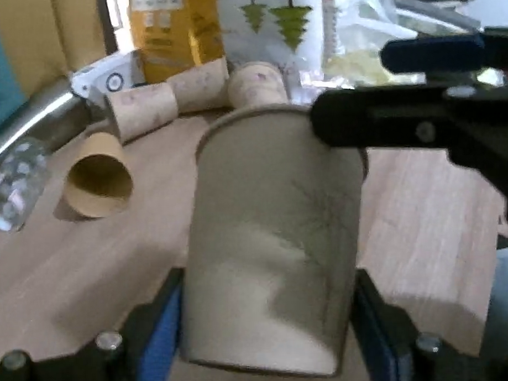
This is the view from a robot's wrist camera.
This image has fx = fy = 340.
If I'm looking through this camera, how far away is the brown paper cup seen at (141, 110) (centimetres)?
Estimated at 38.6 cm.
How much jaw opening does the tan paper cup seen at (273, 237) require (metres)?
That'd be about 0.053 m.
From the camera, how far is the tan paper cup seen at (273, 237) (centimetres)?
I'd estimate 9.3 cm.
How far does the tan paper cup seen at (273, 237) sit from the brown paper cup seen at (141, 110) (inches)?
Approximately 13.8 in.
